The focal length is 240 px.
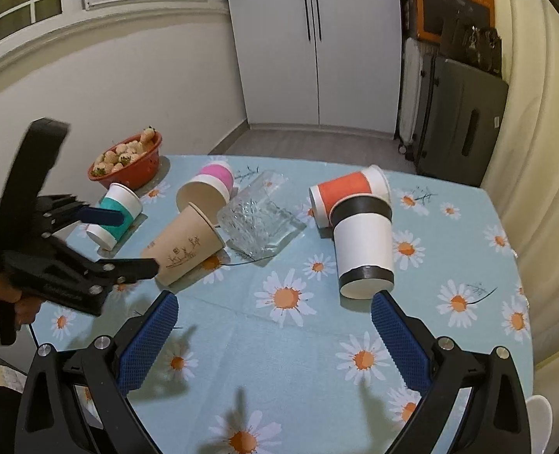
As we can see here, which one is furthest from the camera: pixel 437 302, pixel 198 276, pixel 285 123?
pixel 285 123

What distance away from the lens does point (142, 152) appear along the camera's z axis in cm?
44.1

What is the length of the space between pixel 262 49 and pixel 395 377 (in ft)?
5.178

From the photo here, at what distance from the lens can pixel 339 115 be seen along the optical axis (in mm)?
1360

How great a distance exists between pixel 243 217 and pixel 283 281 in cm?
8.3

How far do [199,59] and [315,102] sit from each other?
746mm

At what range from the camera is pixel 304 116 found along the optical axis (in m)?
1.437

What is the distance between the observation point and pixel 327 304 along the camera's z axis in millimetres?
235

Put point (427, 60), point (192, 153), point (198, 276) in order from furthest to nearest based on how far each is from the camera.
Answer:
point (192, 153)
point (427, 60)
point (198, 276)

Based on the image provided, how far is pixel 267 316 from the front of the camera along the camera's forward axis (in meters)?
0.232

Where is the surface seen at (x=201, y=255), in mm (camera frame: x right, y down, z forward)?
(-87, 32, 258)

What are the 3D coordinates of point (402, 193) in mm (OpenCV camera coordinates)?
(198, -53, 345)

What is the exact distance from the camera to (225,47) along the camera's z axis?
1131mm

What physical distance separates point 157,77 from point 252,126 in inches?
34.85

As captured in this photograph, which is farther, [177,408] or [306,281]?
[306,281]

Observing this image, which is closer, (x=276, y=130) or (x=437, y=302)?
(x=437, y=302)

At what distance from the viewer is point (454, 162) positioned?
0.824 m

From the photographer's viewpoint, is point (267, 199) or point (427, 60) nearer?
point (267, 199)

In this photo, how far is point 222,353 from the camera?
0.205 m

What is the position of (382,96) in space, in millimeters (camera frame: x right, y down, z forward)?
(622, -777, 1179)

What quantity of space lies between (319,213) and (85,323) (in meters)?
0.346

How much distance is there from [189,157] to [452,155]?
1024 millimetres

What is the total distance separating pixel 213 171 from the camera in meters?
0.321
